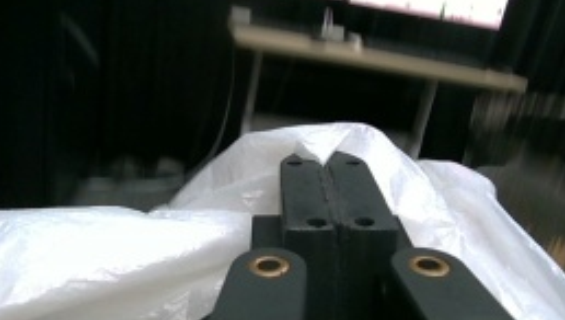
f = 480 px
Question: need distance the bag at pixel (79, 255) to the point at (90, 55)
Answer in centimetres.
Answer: Approximately 137.6cm.

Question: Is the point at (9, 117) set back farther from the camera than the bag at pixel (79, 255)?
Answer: Yes.

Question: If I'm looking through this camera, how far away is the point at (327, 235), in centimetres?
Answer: Depth: 8.1cm.

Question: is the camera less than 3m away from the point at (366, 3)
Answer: Yes.

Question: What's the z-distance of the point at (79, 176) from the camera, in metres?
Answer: Close to 1.798m.

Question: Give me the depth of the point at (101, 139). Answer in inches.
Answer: Around 80.7in.

